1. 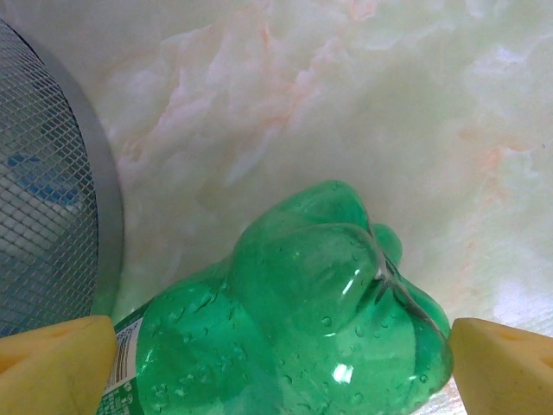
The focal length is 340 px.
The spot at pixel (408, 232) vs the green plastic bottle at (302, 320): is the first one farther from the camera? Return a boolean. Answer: True
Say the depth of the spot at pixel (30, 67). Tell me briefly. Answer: Close to 125 millimetres.
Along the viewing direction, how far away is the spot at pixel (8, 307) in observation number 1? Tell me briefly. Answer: About 99 millimetres.
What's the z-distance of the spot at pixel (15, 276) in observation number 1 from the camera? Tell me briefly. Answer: 100 millimetres.
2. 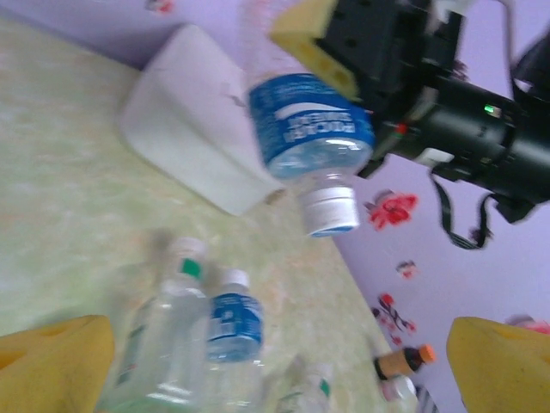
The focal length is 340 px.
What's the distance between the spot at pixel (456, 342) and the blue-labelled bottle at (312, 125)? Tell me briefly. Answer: About 117 millimetres, straight-line.
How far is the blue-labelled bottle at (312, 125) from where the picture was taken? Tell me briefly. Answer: Estimated at 172 millimetres.
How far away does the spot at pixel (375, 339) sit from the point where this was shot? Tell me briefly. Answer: Roughly 671 millimetres from the viewpoint.
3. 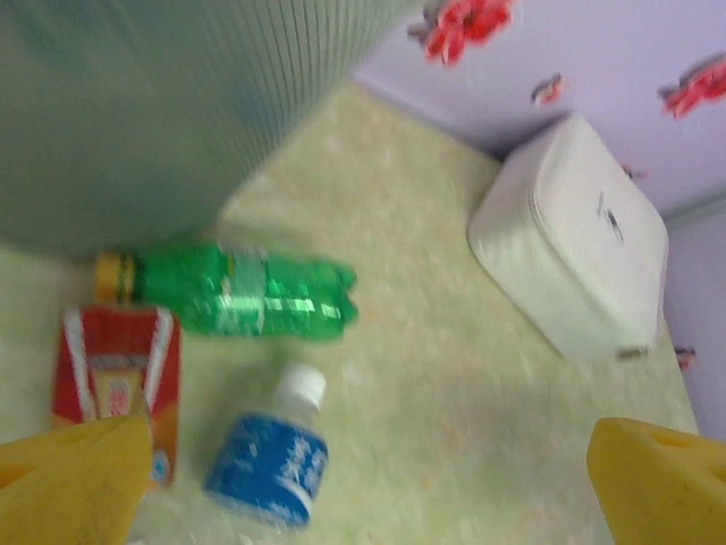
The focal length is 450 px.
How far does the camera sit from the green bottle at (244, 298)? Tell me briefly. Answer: Roughly 268 millimetres.
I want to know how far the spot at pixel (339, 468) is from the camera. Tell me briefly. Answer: The depth is 327 millimetres.
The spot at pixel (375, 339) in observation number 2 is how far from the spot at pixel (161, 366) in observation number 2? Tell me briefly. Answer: 532 millimetres
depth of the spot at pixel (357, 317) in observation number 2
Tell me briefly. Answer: Around 662 millimetres.
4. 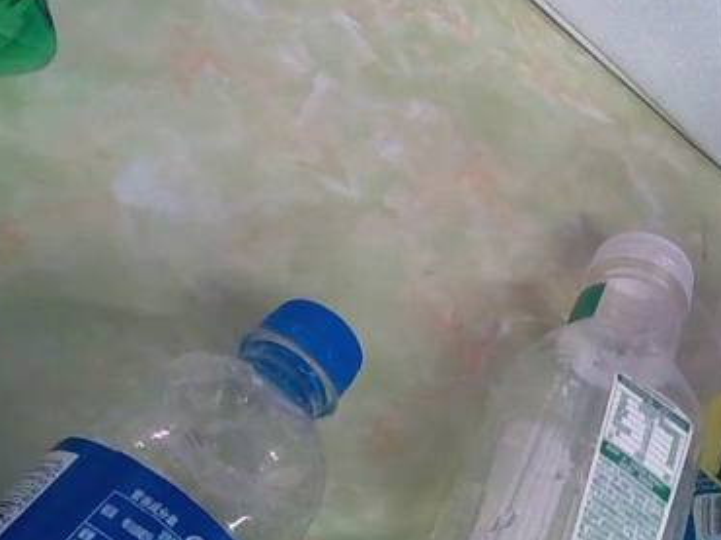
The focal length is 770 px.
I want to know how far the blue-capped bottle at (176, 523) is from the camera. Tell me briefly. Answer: I'd say 154 millimetres.
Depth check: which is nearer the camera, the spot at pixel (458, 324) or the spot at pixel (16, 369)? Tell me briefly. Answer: The spot at pixel (16, 369) is nearer the lens.
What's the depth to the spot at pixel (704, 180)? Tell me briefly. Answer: Approximately 384 millimetres.
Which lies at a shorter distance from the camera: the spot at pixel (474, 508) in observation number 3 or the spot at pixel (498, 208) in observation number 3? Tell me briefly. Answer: The spot at pixel (474, 508) in observation number 3 is closest.
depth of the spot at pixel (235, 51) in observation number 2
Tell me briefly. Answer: 637 millimetres.
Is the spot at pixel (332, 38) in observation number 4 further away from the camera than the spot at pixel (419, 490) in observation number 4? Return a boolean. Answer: True
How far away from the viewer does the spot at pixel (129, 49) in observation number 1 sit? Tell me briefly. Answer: 147 millimetres or so.
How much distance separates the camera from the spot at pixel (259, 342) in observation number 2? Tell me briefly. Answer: Roughly 329 millimetres.
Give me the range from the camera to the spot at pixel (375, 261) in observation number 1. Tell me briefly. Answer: It's 74 millimetres away.
